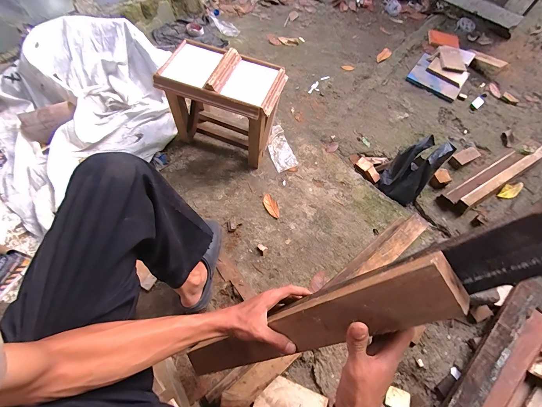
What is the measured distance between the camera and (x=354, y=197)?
1.019 meters

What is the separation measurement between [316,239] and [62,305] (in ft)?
2.360

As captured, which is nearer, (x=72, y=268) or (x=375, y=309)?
(x=375, y=309)

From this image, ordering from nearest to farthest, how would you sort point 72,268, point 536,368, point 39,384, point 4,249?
point 39,384 → point 72,268 → point 536,368 → point 4,249

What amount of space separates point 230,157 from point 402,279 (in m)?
0.892

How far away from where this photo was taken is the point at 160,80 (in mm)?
820

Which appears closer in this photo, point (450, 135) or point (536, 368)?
point (536, 368)

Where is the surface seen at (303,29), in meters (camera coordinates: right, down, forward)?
(0.187, -0.991, 1.540)

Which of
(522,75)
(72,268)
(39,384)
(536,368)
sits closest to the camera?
(39,384)

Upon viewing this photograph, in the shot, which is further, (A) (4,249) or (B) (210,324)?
(A) (4,249)

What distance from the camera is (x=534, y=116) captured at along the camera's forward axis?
1270 mm

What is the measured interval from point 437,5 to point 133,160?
2.132m

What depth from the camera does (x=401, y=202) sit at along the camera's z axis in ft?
3.373

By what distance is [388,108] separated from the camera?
1260 mm

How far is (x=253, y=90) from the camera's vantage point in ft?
2.822

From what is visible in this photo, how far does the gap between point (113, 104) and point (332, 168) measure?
0.923 metres

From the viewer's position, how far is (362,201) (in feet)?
3.326

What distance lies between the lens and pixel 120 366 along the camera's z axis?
373 millimetres

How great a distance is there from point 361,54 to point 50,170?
154.0cm

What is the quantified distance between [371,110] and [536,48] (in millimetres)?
1199

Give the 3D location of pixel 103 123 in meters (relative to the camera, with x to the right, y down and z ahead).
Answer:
(-0.661, -0.317, 1.064)

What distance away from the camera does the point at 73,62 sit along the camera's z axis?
1065mm

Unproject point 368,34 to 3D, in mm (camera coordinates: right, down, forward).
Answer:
(555, -964, 1541)
